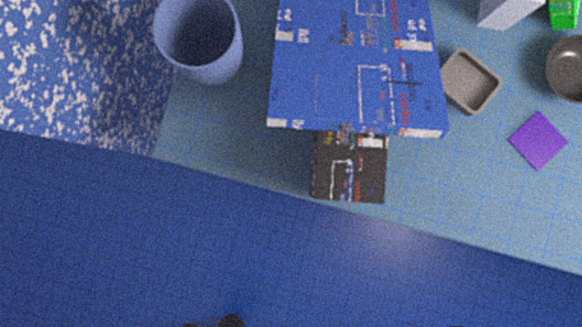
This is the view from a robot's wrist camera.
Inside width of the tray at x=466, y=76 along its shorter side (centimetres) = 4.8
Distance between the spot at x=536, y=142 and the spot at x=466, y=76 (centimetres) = 11.5
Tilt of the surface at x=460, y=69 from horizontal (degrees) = 0
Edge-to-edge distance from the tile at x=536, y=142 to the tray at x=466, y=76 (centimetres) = 4.9
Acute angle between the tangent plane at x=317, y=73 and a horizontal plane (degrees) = 26
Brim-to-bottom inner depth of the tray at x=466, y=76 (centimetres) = 1.2
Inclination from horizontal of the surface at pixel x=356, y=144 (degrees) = 0
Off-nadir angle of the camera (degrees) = 3
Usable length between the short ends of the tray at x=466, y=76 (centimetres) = 6.0
